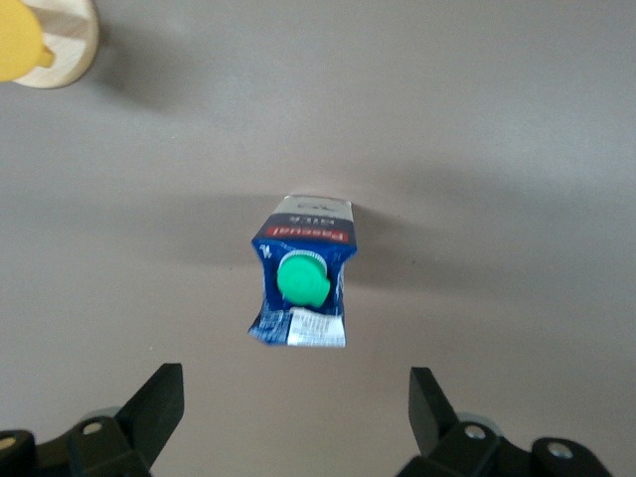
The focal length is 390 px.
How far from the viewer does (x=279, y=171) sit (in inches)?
16.66

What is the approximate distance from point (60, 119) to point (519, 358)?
1.974 feet

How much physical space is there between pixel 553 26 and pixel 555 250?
23.5 cm

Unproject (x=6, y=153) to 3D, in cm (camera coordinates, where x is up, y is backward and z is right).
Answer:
(9.9, -42.5, -35.0)

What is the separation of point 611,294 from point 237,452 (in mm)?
519

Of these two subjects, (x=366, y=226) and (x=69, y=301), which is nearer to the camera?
(x=366, y=226)

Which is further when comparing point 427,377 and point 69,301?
point 69,301

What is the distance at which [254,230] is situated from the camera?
0.442m

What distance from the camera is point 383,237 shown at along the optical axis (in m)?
0.440

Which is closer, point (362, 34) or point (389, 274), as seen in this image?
point (362, 34)

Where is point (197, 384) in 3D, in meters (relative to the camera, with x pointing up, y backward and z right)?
(-0.184, -0.500, -0.161)

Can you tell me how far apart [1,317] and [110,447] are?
1.718 feet

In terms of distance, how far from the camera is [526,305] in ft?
1.502

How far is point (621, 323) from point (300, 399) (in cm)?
40.6

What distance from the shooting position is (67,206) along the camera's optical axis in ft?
1.443

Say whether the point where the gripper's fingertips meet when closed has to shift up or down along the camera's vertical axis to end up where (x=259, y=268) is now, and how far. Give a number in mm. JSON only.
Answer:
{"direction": "up", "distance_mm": 32}

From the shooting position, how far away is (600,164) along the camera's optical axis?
1.350 feet

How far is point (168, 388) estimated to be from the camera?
13.6 cm

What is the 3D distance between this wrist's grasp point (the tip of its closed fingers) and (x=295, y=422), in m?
0.391

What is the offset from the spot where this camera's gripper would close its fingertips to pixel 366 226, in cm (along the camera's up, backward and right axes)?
(8.1, -27.3, 6.1)

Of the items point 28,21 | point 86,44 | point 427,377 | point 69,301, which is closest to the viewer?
point 427,377

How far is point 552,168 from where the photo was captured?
0.414 m

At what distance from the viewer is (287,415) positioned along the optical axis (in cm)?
50.9

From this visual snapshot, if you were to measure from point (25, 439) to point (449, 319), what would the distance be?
1.431 feet

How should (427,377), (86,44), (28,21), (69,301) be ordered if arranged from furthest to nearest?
(69,301) → (86,44) → (28,21) → (427,377)

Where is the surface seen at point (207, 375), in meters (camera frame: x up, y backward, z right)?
(-0.171, -0.496, -0.147)

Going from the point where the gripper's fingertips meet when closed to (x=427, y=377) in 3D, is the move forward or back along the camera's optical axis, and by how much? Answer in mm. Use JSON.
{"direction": "back", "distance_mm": 24}
